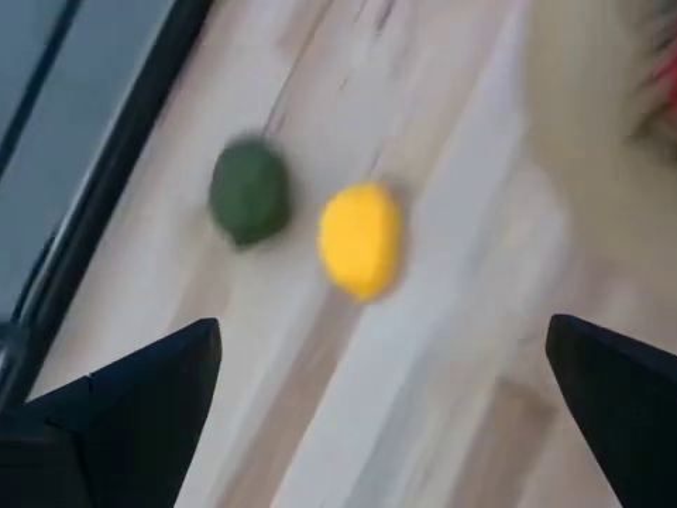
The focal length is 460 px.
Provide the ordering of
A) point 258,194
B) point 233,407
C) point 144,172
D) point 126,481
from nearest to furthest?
point 126,481, point 258,194, point 233,407, point 144,172

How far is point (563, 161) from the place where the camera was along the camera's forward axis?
281mm

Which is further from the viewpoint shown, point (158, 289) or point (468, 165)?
point (158, 289)

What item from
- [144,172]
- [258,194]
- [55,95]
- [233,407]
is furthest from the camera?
[55,95]

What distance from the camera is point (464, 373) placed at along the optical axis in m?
0.28

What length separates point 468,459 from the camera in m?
0.27

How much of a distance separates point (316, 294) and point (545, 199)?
0.524ft

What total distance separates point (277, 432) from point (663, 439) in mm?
274

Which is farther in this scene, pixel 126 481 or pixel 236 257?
pixel 236 257

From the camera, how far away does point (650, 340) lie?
254 mm

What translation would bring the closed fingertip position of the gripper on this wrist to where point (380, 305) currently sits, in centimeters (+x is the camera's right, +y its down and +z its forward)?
(1.7, 1.4, 19.3)

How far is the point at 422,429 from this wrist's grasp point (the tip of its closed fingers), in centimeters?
20.1

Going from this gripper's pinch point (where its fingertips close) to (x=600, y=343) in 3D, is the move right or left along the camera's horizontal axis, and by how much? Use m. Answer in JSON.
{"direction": "right", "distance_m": 0.040}

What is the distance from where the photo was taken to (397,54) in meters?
0.32

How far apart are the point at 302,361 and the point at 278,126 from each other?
0.571ft

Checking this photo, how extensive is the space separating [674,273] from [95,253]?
16.25 inches

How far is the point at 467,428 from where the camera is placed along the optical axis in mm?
276

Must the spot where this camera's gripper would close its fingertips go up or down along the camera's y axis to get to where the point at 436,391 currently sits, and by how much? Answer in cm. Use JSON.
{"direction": "down", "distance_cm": 6.6}

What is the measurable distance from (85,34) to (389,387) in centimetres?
184.7

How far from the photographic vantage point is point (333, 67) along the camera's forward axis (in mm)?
337

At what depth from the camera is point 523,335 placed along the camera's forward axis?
0.27m

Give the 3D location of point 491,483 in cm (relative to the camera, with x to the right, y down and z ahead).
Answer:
(9.1, 13.7, 26.8)

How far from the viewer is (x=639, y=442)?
78 mm

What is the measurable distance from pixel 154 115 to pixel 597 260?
13.60 inches

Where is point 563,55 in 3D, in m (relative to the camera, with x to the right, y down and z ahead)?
(0.143, -0.126, 0.289)

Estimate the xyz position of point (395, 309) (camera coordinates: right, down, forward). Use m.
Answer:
(0.037, 0.037, 0.299)

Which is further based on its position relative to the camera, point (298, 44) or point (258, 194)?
point (298, 44)
